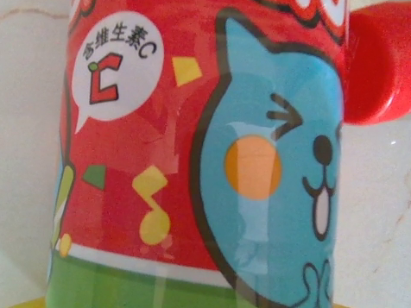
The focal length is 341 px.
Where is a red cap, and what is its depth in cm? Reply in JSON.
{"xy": [395, 62], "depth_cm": 7.7}
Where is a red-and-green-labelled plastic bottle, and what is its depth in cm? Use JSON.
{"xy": [188, 197], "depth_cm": 5.5}
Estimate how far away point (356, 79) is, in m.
0.082
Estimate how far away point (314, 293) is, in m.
0.058
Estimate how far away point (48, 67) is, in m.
0.103
